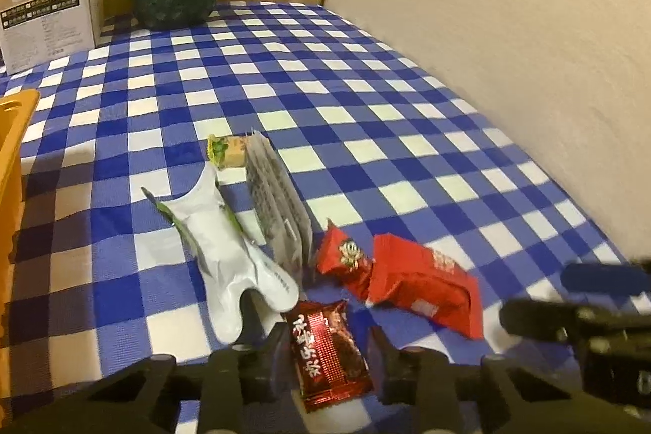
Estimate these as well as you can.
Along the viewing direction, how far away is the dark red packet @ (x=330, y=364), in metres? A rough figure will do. 0.15 metres
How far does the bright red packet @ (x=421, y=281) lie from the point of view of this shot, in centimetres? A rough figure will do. 18 centimetres
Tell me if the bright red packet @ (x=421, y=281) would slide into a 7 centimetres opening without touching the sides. yes
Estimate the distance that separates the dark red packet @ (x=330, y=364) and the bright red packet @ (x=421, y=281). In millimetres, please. 65 millimetres
